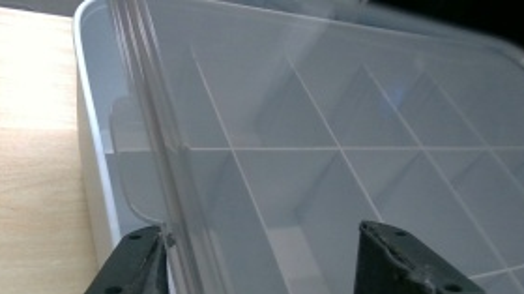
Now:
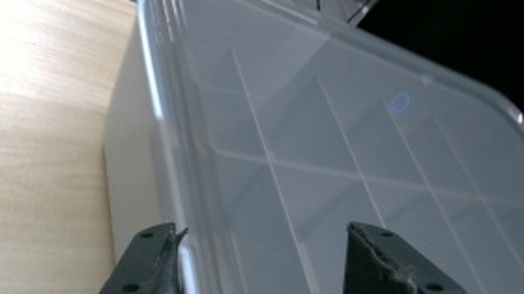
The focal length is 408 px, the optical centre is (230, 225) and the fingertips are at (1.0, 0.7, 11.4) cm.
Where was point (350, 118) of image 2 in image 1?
[333, 92]
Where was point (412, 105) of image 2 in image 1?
[401, 68]
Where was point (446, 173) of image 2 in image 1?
[446, 128]
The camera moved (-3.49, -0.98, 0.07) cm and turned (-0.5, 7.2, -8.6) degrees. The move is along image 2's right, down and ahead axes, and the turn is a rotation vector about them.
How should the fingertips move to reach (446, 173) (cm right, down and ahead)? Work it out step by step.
Match in image 1: (446, 128)
Lens distortion: small
With the camera's turn undone = (446, 128) rotated by (0.5, -7.2, 8.6) degrees = (396, 158)
Parallax in x = 396 - 446 = -50 px
Pixels from centre = 396 - 230 = 166 px
Depth = (focal length × move right - pixels from centre × move ahead) / parallax = (408 × (-3.49) - 166 × 0.07) / (-50) = (-1423.92 - 11.62) / (-50) = -1435.54 / (-50) = 28.7 cm
Right of the camera ≈ 15.4 cm
Down from the camera ≈ -3.7 cm
Offset = (right, down, depth) - fingertips = (15.4, -3.7, 28.7) - (1.0, 0.7, 11.4) = (14.4, -4.4, 17.3) cm
Would closing now pinch that exact spot? no
